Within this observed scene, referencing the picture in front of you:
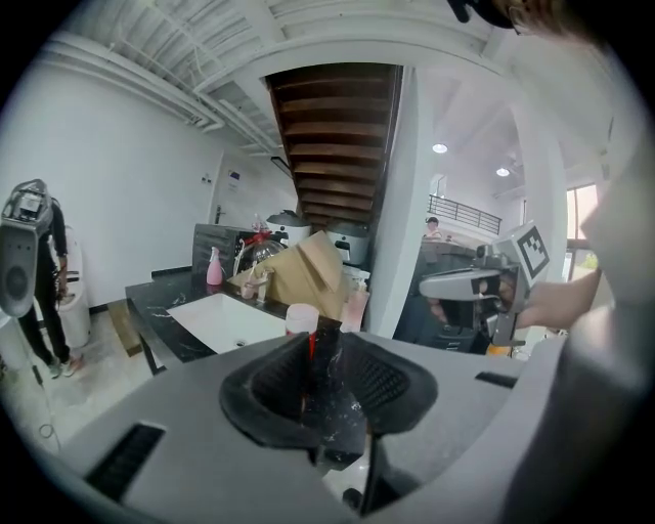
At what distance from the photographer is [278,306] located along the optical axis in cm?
69.7

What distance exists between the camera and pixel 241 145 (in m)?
2.341

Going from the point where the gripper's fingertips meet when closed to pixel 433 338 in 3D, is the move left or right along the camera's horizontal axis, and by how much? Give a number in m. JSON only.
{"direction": "right", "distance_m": 0.659}

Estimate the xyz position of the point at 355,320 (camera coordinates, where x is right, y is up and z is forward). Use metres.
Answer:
(0.115, -0.237, 0.555)

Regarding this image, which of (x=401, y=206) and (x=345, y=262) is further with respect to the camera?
(x=345, y=262)

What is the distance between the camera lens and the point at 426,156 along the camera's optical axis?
679 millimetres

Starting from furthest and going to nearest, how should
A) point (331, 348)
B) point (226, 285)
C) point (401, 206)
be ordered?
point (401, 206)
point (226, 285)
point (331, 348)

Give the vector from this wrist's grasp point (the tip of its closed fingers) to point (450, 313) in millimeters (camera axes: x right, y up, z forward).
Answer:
(176, -28, 73)

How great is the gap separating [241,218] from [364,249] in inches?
105.25

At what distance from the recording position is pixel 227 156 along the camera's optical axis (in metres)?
2.177

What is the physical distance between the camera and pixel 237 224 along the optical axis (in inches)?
115.85

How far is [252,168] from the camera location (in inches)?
112.15

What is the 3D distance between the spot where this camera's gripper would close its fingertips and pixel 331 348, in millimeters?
438

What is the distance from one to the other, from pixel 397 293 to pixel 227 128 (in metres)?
3.384

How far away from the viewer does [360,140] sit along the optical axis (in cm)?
149.5

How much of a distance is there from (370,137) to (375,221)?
145.0cm

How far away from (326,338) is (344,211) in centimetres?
244.0

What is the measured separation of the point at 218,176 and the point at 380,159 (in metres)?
2.548

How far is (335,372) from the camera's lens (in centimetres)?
37.0

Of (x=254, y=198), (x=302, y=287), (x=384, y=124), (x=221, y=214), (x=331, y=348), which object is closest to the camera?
(x=331, y=348)

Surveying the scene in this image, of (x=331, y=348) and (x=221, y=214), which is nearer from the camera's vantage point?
(x=331, y=348)

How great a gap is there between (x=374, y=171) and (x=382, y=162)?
21.8cm

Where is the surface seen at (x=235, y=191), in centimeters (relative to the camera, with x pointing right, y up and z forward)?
(-175.1, 130.8, 265.0)

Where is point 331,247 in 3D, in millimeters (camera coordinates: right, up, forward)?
(38, 74, 1006)

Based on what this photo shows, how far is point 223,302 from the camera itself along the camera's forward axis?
0.626m

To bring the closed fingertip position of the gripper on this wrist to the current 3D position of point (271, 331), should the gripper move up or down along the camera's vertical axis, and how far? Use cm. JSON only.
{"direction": "down", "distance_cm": 22.2}

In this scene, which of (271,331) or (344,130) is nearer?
(271,331)
